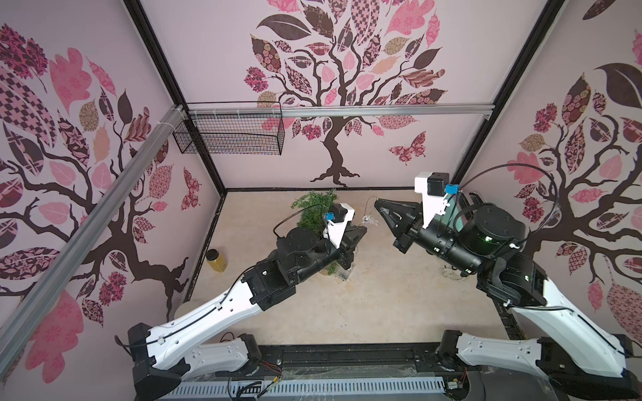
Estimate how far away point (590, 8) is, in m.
0.629
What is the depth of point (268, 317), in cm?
85.1
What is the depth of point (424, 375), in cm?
72.9
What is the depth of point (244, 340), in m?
0.657
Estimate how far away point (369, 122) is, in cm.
102.7
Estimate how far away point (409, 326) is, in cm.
82.4
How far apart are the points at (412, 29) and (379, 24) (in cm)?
10.8
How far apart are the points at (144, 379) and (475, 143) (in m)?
1.282
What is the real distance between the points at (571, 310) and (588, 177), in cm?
46.2
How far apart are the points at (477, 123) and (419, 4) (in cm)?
53.9
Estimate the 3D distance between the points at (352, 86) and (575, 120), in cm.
66.8
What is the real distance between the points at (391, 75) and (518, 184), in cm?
59.6
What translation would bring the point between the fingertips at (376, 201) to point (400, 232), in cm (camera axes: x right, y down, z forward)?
4.2, 6.1, -2.2
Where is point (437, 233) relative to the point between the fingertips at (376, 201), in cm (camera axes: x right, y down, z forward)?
9.2, 5.7, -7.0
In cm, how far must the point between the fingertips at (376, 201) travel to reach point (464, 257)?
18.3
